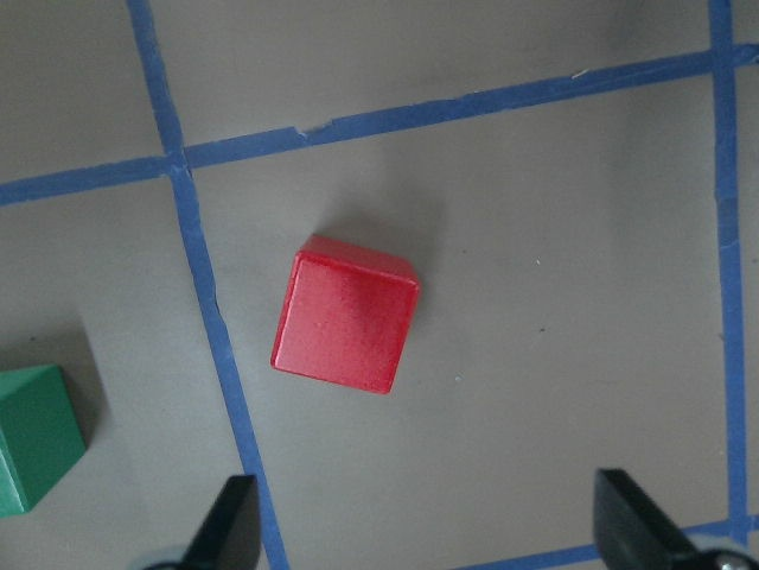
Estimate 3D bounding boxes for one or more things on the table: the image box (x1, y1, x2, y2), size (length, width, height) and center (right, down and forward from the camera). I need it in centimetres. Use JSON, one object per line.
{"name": "red cube", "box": [272, 235, 420, 393], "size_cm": [5.0, 4.8, 4.9], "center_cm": [-1.3, 0.8, 23.3]}

